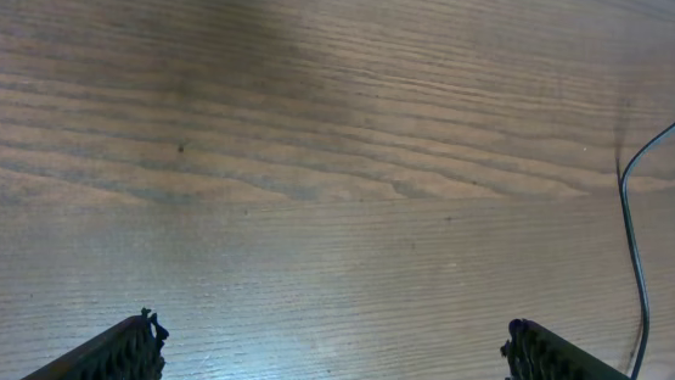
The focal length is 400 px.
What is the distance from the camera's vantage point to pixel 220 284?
24.8 centimetres

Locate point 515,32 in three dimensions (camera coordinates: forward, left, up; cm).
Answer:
(35.7, -16.1, 14.2)

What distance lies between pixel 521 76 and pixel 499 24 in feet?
0.161

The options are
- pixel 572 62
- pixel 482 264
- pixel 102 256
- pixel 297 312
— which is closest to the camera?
pixel 102 256

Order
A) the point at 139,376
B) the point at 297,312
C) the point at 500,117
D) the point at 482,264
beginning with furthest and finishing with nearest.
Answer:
the point at 500,117 > the point at 482,264 > the point at 297,312 > the point at 139,376

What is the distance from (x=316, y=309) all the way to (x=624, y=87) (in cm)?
39.1

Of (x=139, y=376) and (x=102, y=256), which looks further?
(x=102, y=256)

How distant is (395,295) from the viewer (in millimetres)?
291

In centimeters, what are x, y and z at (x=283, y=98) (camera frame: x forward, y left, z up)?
(27.4, 3.7, 6.3)

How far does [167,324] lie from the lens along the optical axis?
23.6cm

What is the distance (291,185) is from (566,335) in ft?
0.927

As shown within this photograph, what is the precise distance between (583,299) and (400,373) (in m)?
0.198

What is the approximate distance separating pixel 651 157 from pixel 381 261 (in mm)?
337

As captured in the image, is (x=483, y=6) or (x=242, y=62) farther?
(x=483, y=6)

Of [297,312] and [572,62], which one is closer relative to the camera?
[297,312]

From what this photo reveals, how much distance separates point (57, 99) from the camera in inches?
8.92

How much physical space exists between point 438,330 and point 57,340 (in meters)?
0.249

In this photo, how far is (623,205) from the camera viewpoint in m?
0.388

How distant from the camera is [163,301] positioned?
23.6cm

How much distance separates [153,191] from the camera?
0.787 feet

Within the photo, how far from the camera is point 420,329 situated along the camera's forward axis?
0.295 metres

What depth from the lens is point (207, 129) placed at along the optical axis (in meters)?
0.255

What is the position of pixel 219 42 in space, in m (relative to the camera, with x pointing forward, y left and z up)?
(0.262, 0.077, 0.097)
